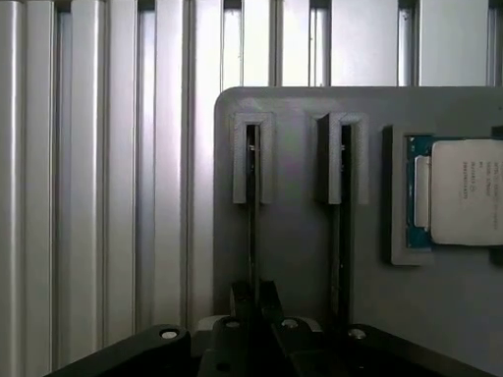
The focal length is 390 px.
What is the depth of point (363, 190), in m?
0.143
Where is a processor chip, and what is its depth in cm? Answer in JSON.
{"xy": [478, 189], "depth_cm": 15.1}
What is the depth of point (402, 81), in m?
0.175
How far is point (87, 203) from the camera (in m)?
0.181
